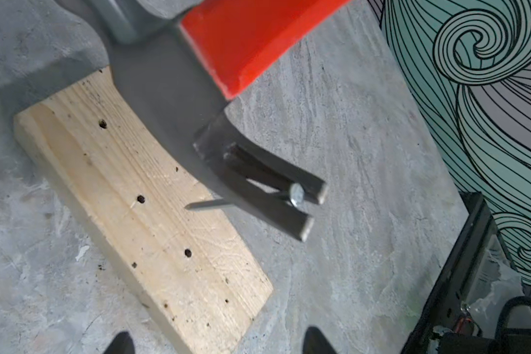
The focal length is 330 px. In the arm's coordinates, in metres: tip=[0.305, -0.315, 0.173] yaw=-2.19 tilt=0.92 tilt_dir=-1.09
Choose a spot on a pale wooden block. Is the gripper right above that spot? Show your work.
Pale wooden block: pixel (141, 219)
Where the gripper would land: (95, 300)
Error right in the image ~ 0.015 m
Error up in the image ~ 0.048 m
Image right, in the arm's axes = (cos(yaw), sin(yaw)) = (cos(-2.19), sin(-2.19)) = (-0.580, -0.814)
Image up, in the arm's axes = (-sin(yaw), cos(yaw)) = (0.814, -0.580)
Move = error right * image right + error up * image up = 0.015 * (-0.580, -0.814) + 0.048 * (0.814, -0.580) = (0.030, -0.040) m
Goal = tip + move = (0.305, -0.315) + (0.030, -0.040) = (0.335, -0.355) m
Distance to move = sqrt(0.030**2 + (-0.040)**2) = 0.050 m
Lined up (within 0.02 m)? 0.050 >= 0.02, so no
